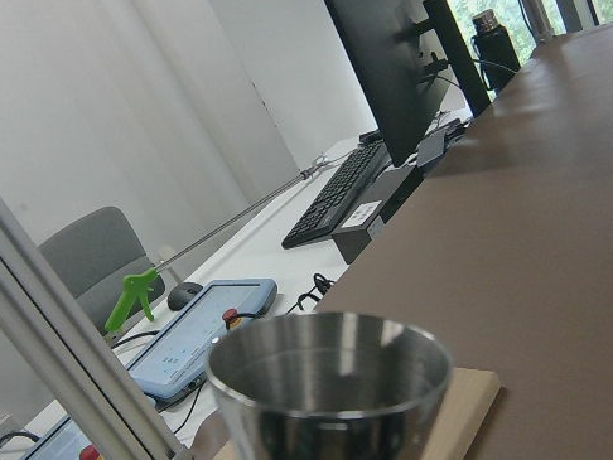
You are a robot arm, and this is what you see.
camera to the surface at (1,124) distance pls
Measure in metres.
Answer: Depth: 2.332 metres.
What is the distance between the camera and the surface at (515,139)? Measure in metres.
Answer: Estimated at 0.941 metres.
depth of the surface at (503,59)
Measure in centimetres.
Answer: About 130.4 centimetres.
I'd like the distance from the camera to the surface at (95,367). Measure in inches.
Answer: 21.5 inches or so.
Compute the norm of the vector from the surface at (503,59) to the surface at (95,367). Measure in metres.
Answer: The distance is about 1.107 metres.
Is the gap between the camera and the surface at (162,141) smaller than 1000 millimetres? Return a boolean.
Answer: False
